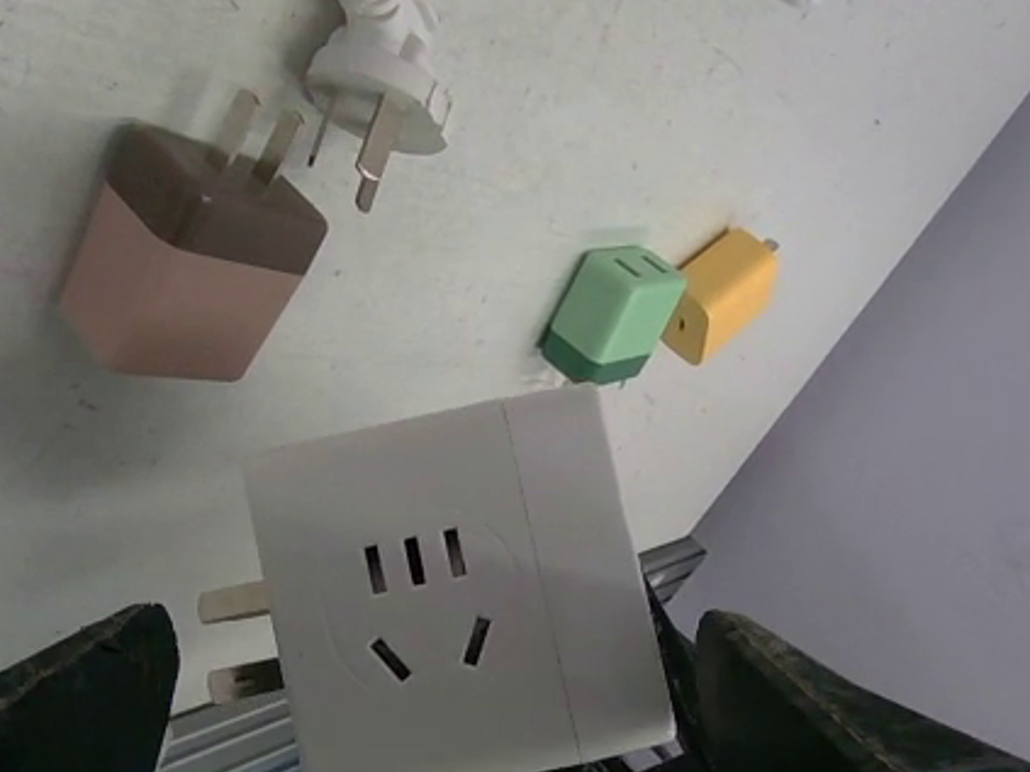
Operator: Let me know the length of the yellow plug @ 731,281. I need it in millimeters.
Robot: About 58 mm.
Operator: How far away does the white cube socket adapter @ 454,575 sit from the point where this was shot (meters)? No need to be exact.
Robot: About 0.15 m.
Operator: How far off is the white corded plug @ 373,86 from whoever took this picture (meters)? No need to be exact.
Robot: About 0.19 m.
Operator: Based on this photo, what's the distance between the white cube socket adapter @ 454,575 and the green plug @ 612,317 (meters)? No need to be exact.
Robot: About 0.21 m.
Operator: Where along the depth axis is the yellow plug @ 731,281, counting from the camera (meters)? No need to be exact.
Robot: About 0.39 m.
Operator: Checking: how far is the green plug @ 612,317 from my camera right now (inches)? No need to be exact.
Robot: About 13 in.
